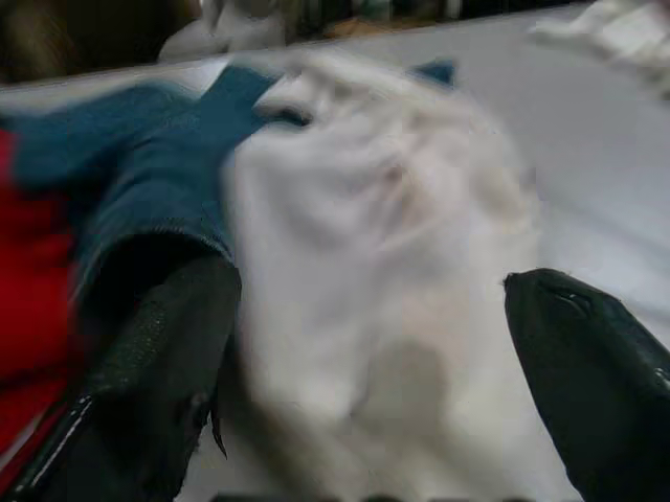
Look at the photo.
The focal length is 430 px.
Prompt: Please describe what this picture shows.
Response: The picture shows a blurry close view of crumpled white, blue and red fabric on a pale surface, with two black gripper fingers in the foreground.

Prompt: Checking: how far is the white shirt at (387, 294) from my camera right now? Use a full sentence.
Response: The distance between the lens and the white shirt at (387, 294) is 0.150 meters.

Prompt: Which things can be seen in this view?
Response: White, blue and red fabric, gripper fingers, pale surface

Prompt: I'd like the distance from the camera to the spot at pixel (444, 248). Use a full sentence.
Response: Seen from the camera, the spot at pixel (444, 248) lies at a depth of 0.156 meters.

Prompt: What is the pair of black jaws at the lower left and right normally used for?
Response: Grasping and holding objects

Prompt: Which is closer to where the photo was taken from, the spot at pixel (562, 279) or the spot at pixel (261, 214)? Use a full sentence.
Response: Looking at the spot at pixel (562, 279) and the spot at pixel (261, 214), what sits nearer the lens is the spot at pixel (562, 279).

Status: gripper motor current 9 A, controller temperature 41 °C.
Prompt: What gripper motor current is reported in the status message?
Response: The reported gripper motor current is 9 A.

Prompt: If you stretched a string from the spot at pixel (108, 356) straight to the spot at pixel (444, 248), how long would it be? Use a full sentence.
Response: From the spot at pixel (108, 356) to the spot at pixel (444, 248) it is 0.120 meters.

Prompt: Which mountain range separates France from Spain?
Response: The Pyrenees separate France from Spain.

